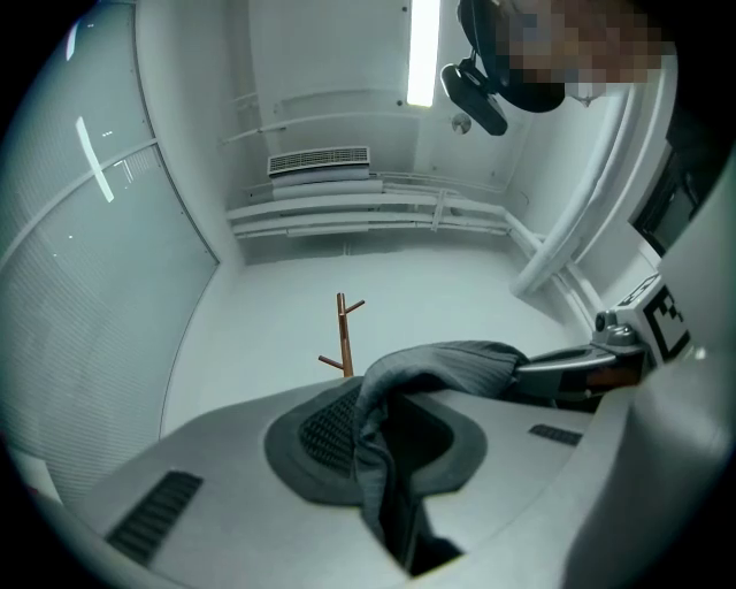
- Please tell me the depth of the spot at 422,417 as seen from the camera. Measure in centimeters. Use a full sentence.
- The spot at 422,417 lies at roughly 6.9 cm from the camera.
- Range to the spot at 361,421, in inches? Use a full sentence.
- Measured from the camera, the spot at 361,421 is 3.6 in away.
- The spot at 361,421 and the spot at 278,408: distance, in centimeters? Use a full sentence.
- A straight line from the spot at 361,421 to the spot at 278,408 would be 5.2 cm long.
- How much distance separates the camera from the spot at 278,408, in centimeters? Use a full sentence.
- Measured from the camera, the spot at 278,408 is 6.3 cm away.
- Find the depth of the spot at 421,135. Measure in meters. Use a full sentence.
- The z-distance from the camera to the spot at 421,135 is 1.165 m.
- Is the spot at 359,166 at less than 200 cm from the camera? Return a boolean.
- True
